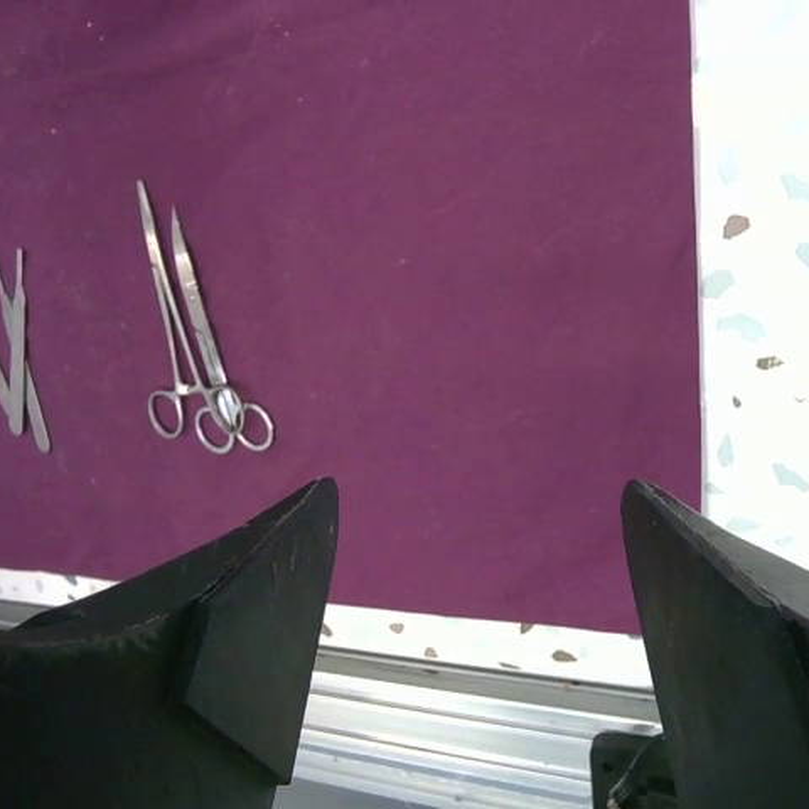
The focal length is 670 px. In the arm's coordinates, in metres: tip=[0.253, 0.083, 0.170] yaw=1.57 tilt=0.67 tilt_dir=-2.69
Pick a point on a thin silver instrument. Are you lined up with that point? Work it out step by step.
Thin silver instrument: pixel (223, 405)
Going straight down, the gripper lands at: (598, 360)
Error right in the image ≈ -0.206 m
Error up in the image ≈ -0.039 m
Image right, in the arm's axes = (cos(yaw), sin(yaw)) = (cos(1.57), sin(1.57)) = (0.001, 1.000)
Image up, in the arm's axes = (-sin(yaw), cos(yaw)) = (-1.000, 0.001)
Move = error right * image right + error up * image up = -0.206 * (0.001, 1.000) + (-0.039) * (-1.000, 0.001) = (0.039, -0.206) m
New position = tip + move = (0.253, 0.083) + (0.039, -0.206) = (0.292, -0.123) m
Length of the move = sqrt(0.039^2 + (-0.206)^2) = 0.210 m
Lined up (within 0.02 m)? 0.210 >= 0.02, so no
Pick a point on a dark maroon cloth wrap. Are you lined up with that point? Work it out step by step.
Dark maroon cloth wrap: pixel (432, 198)
Going straight down, the gripper lands at: (598, 360)
Error right in the image ≈ -0.077 m
Error up in the image ≈ 0.069 m
Image right, in the arm's axes = (cos(yaw), sin(yaw)) = (cos(1.57), sin(1.57)) = (0.001, 1.000)
Image up, in the arm's axes = (-sin(yaw), cos(yaw)) = (-1.000, 0.001)
Move = error right * image right + error up * image up = -0.077 * (0.001, 1.000) + 0.069 * (-1.000, 0.001) = (-0.069, -0.077) m
New position = tip + move = (0.253, 0.083) + (-0.069, -0.077) = (0.184, 0.006) m
Length of the move = sqrt((-0.069)^2 + (-0.077)^2) = 0.103 m
Lined up (within 0.02 m)? 0.103 >= 0.02, so no
